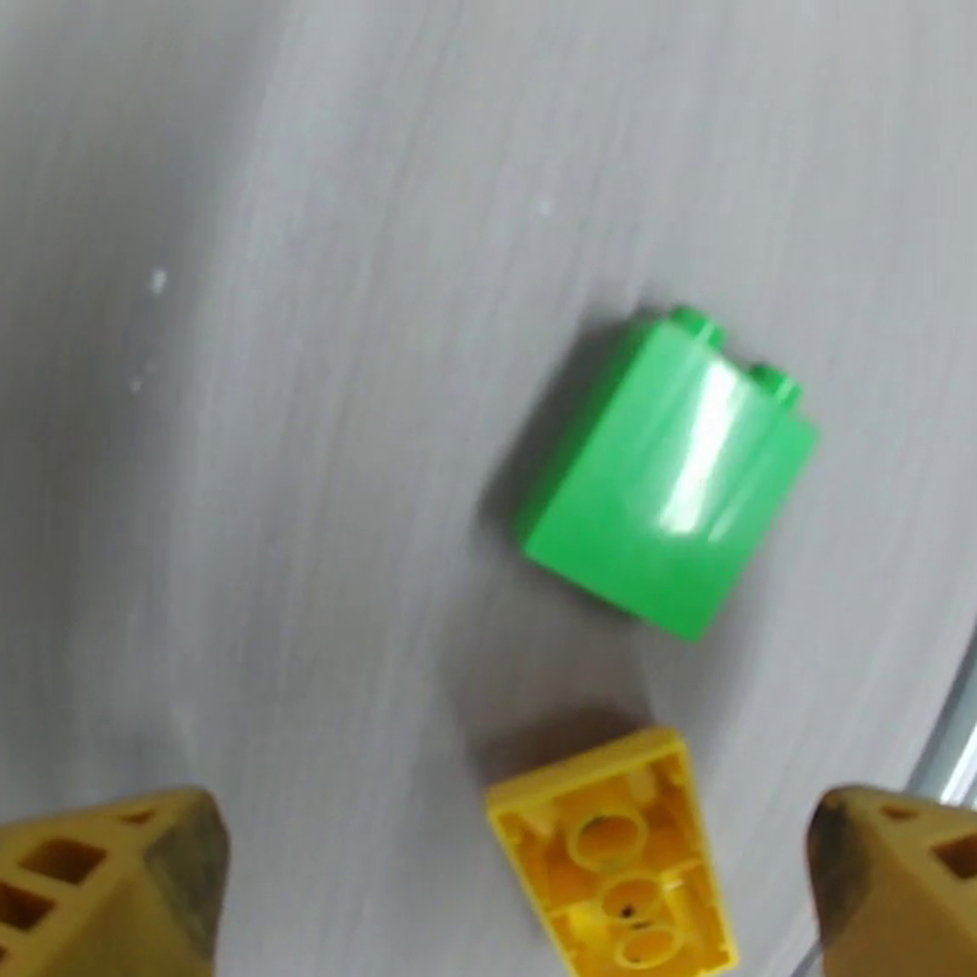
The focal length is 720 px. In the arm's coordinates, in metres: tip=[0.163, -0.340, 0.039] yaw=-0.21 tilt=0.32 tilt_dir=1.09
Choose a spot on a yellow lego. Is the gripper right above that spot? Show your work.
Yellow lego: at (599, 831)
Where the gripper would land: (509, 806)
Gap right in the image ~ 0.015 m
Gap up in the image ~ -0.008 m
Image right, in the arm's axes = (cos(yaw), sin(yaw)) = (cos(-0.21), sin(-0.21)) = (0.978, -0.208)
Image up, in the arm's axes = (-sin(yaw), cos(yaw)) = (0.208, 0.978)
Move = gap right * image right + gap up * image up = 0.015 * (0.978, -0.208) + (-0.008) * (0.208, 0.978) = (0.013, -0.011) m
Target = tip + move = (0.163, -0.340) + (0.013, -0.011) = (0.176, -0.351) m
Length of the move = sqrt(0.013**2 + (-0.011)**2) = 0.017 m
Lined up (within 0.02 m)? 0.017 < 0.02, so yes
